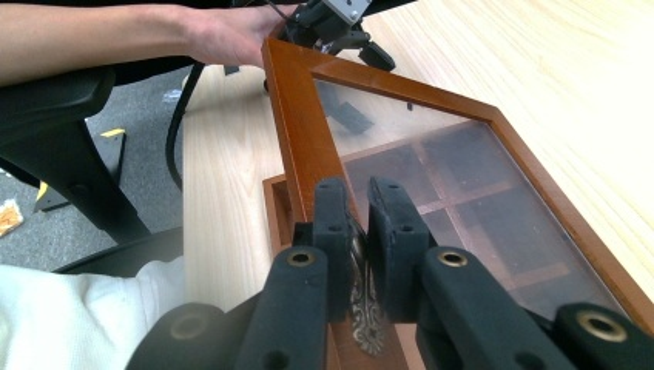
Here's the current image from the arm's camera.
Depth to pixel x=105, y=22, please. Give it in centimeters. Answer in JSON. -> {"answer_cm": 31.3}
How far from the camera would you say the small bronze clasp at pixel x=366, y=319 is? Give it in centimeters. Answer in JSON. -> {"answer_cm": 9.4}
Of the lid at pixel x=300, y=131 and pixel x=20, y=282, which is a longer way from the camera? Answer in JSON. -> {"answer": "pixel x=20, y=282"}
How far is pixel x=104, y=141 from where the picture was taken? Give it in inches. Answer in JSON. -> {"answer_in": 57.2}
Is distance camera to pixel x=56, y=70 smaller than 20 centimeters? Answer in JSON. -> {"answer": false}
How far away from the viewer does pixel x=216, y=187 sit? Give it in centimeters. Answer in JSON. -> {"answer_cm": 35.2}
